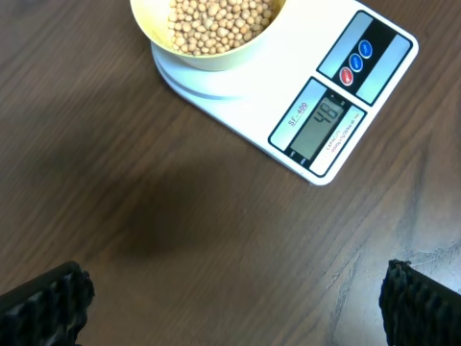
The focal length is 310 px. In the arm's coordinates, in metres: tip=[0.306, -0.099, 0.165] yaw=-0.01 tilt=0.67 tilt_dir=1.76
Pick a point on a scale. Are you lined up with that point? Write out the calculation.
Scale: at (299, 100)
Going straight down, the gripper lands at: (268, 255)
Error right in the picture ≈ 0.028 m
Error up in the picture ≈ 0.126 m
Picture right, in the arm's axes = (cos(yaw), sin(yaw)) = (cos(-0.01), sin(-0.01)) = (1.000, -0.010)
Picture up, in the arm's axes = (-sin(yaw), cos(yaw)) = (0.010, 1.000)
Move = error right × picture right + error up × picture up = 0.028 × (1.000, -0.010) + 0.126 × (0.010, 1.000) = (0.029, 0.126) m
Goal = tip + move = (0.306, -0.099) + (0.029, 0.126) = (0.335, 0.027) m
Length of the move = √(0.029² + 0.126²) = 0.129 m
Lined up (within 0.02 m)? 0.129 ≥ 0.02, so no
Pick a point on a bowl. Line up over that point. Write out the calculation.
Bowl: at (218, 61)
Going straight down, the gripper lands at: (268, 255)
Error right in the picture ≈ -0.030 m
Error up in the picture ≈ 0.137 m
Picture right, in the arm's axes = (cos(yaw), sin(yaw)) = (cos(-0.01), sin(-0.01)) = (1.000, -0.010)
Picture up, in the arm's axes = (-sin(yaw), cos(yaw)) = (0.010, 1.000)
Move = error right × picture right + error up × picture up = -0.030 × (1.000, -0.010) + 0.137 × (0.010, 1.000) = (-0.029, 0.137) m
Goal = tip + move = (0.306, -0.099) + (-0.029, 0.137) = (0.277, 0.038) m
Length of the move = √((-0.029)² + 0.137²) = 0.140 m
Already lined up (within 0.02 m)? 0.140 ≥ 0.02, so no
